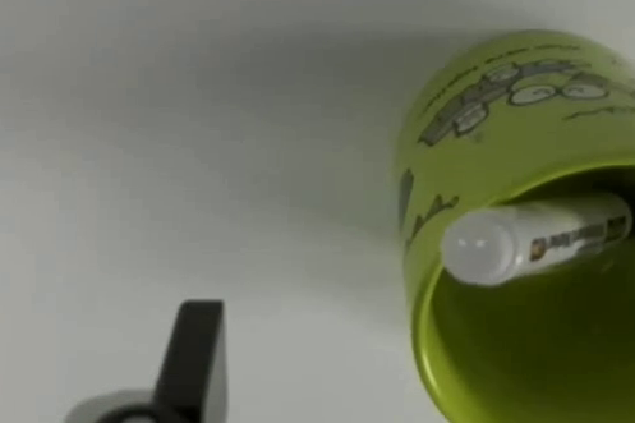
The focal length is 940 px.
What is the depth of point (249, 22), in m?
0.28
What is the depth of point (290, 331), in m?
0.33
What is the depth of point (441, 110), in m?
0.25
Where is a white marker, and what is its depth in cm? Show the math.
Location: (544, 237)
Opposite edges: (529, 204), (544, 271)
Size in the image = √((544 − 529)² + (271 − 204)²) = 69 px
Physical size ≈ 1.4 cm
Distance from the camera = focal length × physical size / size in the image = 940 × 1.4 / 69 = 19.1 cm
